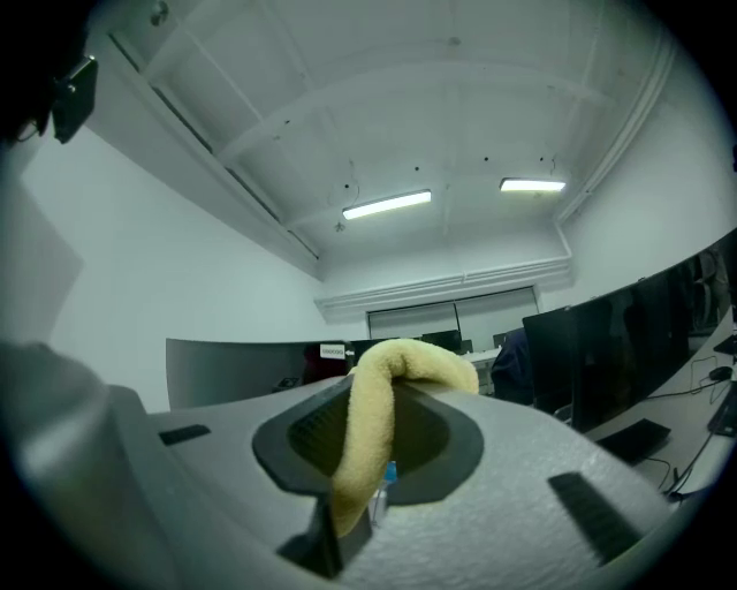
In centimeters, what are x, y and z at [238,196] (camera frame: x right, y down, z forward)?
(-191.3, -137.1, 201.1)

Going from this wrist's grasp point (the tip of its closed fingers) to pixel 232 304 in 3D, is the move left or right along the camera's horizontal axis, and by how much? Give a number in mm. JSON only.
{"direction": "left", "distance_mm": 1479}

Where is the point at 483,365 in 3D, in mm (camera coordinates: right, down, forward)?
(2063, 1381, 2677)

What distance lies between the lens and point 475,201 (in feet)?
8.63

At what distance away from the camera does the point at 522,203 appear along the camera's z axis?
2.49 metres

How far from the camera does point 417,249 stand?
337.1 cm

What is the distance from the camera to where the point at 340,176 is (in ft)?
7.60

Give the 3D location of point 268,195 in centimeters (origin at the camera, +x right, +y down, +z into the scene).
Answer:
(-167.8, -158.0, 245.6)

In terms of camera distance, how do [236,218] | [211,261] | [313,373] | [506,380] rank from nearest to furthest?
[313,373] < [506,380] < [211,261] < [236,218]

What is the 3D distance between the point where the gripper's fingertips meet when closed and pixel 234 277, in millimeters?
2205

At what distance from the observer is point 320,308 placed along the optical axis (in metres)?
3.51

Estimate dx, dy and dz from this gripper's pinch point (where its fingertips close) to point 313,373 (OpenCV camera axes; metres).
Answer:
(-0.048, 0.030, 0.050)

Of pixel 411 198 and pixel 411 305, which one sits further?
pixel 411 305

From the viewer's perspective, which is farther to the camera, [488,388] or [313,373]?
[488,388]

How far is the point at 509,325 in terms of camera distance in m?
2.81

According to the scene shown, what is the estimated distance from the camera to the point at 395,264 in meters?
3.44

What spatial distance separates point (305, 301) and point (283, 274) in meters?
0.66

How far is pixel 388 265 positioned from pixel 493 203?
7.756ft

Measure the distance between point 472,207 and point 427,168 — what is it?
1232mm

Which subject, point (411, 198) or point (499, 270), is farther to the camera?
point (499, 270)

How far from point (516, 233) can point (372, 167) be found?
3047 millimetres

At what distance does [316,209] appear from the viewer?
2778mm

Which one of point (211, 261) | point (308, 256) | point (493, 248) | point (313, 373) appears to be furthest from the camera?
point (308, 256)

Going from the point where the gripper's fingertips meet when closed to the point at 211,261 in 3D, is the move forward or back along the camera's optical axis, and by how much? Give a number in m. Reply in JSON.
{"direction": "forward", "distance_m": 1.310}

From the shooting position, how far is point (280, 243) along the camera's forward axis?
2.91 m

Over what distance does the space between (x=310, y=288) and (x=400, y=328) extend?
1.96 m

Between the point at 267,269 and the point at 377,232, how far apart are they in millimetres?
2201
